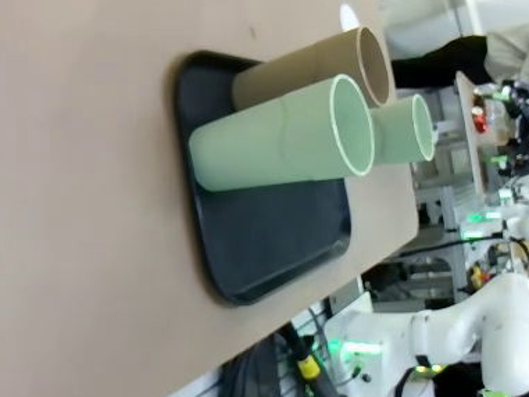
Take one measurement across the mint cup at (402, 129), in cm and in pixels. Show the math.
Actual span ≈ 7.9 cm
Edges: (401, 100), (405, 162)
Apparent span = √((405 − 401)² + (162 − 100)²) = 62 px
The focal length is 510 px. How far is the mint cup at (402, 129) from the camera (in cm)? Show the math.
Depth = focal length × actual span ÷ apparent span = 510 × 7.9 ÷ 62 = 65.0 cm
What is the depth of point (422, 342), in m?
0.930
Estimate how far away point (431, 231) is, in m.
2.656
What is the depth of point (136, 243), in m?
0.398
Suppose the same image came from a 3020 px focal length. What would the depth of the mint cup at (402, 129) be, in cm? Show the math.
Depth = focal length × actual span ÷ apparent span = 3020 × 7.9 ÷ 62 = 384.8 cm
